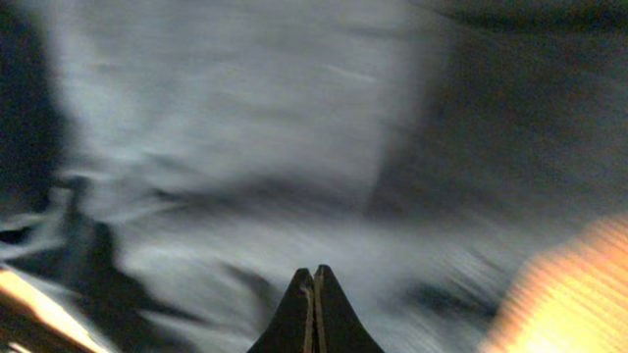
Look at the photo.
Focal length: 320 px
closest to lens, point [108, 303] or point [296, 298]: Point [296, 298]
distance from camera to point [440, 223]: 0.165 m
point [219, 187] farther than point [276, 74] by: 0.031 m
